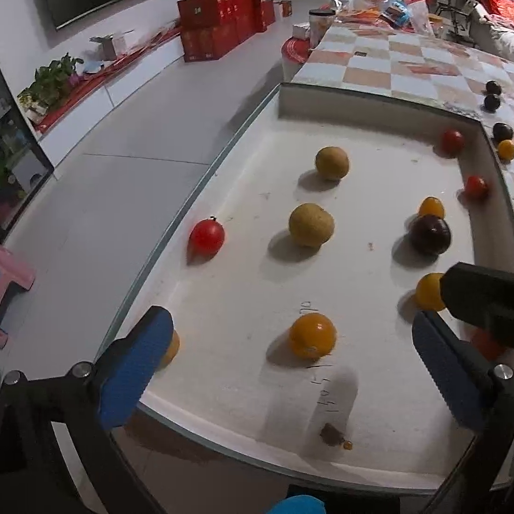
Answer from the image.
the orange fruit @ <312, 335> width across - 2.3 centimeters
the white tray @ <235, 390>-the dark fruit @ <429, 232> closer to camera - the white tray
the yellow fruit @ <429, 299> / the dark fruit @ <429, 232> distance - 4.1 centimeters
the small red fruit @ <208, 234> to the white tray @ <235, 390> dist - 9.3 centimeters
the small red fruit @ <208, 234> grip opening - 2.4 centimeters
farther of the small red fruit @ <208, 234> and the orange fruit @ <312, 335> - the small red fruit
